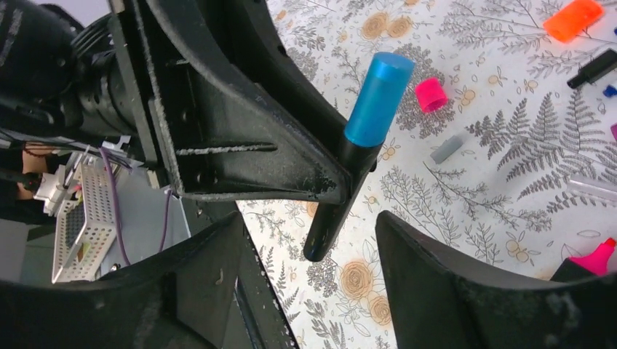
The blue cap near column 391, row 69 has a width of 1.5 cm.
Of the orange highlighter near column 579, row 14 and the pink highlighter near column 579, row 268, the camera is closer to the pink highlighter.
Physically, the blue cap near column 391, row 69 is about 3.6 cm in length.
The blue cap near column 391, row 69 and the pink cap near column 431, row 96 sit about 24.0 cm from each other.
